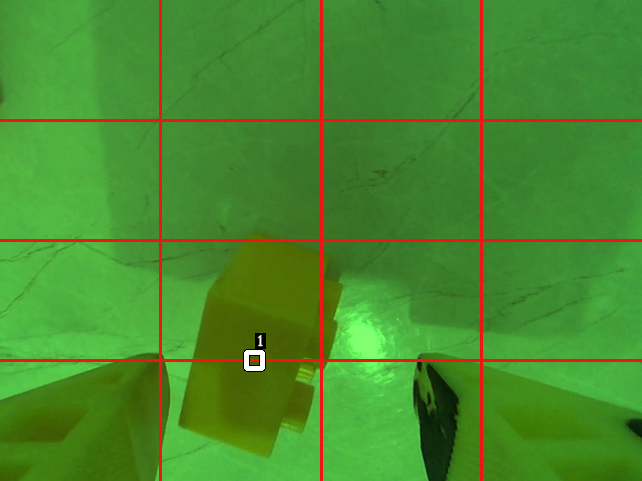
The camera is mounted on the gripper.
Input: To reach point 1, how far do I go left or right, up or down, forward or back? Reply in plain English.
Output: 0.6 centimeters left, 1.3 centimeters up and 0.9 centimeters back in the gripper frame.
